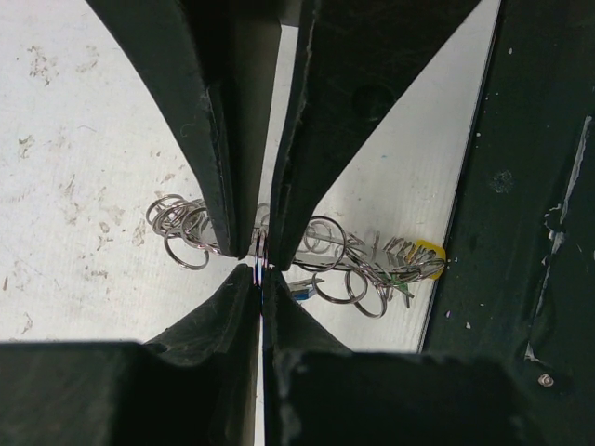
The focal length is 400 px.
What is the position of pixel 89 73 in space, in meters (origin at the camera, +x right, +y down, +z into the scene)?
(-0.173, -0.124, 0.325)

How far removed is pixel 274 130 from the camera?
307 mm

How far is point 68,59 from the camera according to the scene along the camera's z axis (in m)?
0.33

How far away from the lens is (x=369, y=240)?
0.29m

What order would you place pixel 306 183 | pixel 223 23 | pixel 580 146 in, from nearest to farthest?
pixel 223 23, pixel 306 183, pixel 580 146

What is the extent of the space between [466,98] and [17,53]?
0.37 metres

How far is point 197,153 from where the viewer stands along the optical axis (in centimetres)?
9.9

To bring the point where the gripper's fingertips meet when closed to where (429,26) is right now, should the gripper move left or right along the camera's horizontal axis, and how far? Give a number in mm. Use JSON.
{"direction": "right", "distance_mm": 33}

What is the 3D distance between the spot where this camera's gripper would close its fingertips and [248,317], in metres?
0.04

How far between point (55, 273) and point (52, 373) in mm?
356

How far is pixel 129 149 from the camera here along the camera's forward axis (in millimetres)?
319

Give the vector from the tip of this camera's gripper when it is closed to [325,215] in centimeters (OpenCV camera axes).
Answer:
(3.4, -2.4, 14.6)

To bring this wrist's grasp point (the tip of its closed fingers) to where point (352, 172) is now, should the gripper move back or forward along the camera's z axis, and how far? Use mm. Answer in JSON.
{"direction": "forward", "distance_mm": 143}

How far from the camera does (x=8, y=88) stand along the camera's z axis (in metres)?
0.34

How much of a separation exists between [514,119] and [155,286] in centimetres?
28.7

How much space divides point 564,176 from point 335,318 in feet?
0.58

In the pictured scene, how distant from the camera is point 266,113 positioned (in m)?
0.13

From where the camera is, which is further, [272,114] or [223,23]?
[272,114]

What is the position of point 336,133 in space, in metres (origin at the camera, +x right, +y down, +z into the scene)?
(0.008, -0.019, 0.085)

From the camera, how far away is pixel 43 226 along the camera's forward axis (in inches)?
13.08

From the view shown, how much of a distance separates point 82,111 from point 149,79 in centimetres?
29.4

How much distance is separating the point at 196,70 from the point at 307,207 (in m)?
0.05

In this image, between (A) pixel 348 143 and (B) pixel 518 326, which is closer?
(A) pixel 348 143

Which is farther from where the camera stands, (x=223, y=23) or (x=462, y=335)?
(x=462, y=335)

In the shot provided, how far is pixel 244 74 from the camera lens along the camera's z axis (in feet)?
0.30

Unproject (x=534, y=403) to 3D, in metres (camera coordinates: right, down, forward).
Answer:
(0.156, 0.120, 0.271)

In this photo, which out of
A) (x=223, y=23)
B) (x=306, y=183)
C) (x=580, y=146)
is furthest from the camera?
(x=580, y=146)
